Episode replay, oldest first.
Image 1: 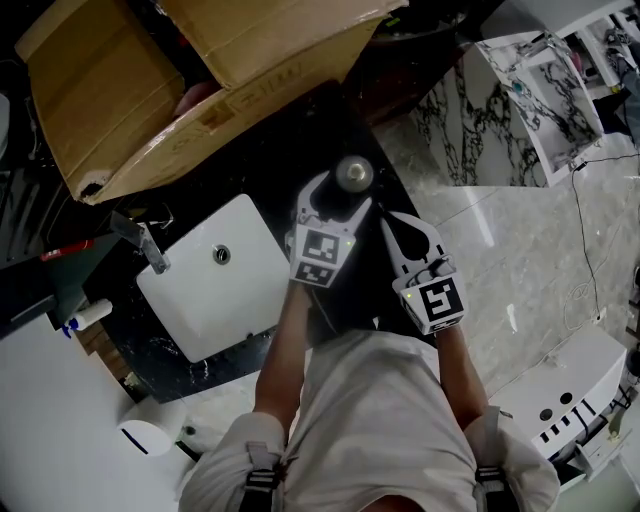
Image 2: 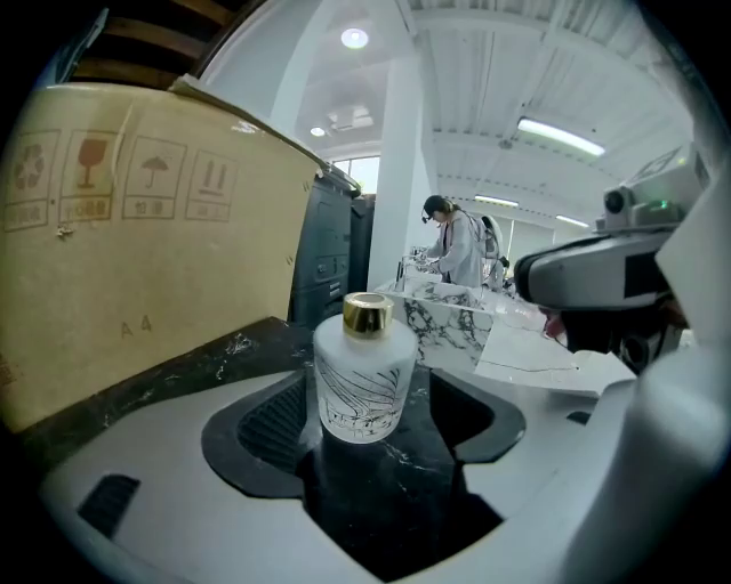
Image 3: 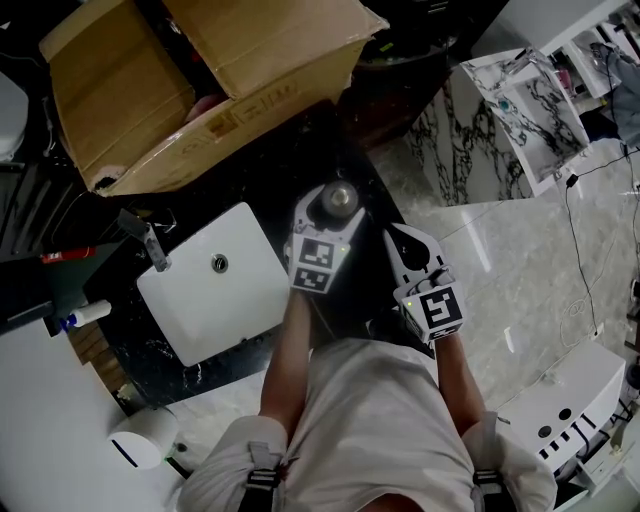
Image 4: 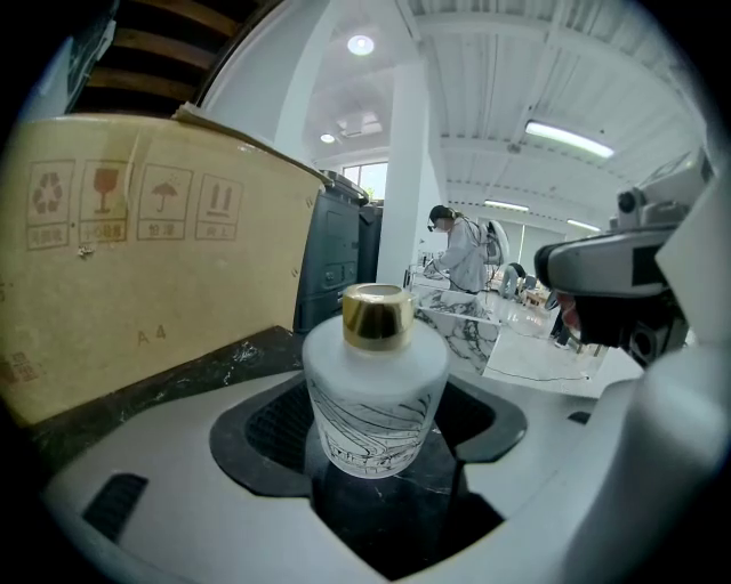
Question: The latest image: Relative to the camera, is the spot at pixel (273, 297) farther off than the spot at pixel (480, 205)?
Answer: no

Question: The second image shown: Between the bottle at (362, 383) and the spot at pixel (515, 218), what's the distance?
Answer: I get 270.3 inches.

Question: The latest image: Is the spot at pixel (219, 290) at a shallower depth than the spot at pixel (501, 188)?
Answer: yes

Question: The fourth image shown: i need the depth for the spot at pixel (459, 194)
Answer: It's 163.5 inches away.

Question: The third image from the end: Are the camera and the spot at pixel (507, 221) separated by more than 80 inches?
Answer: yes

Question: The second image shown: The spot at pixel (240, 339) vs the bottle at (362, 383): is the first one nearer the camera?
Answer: no

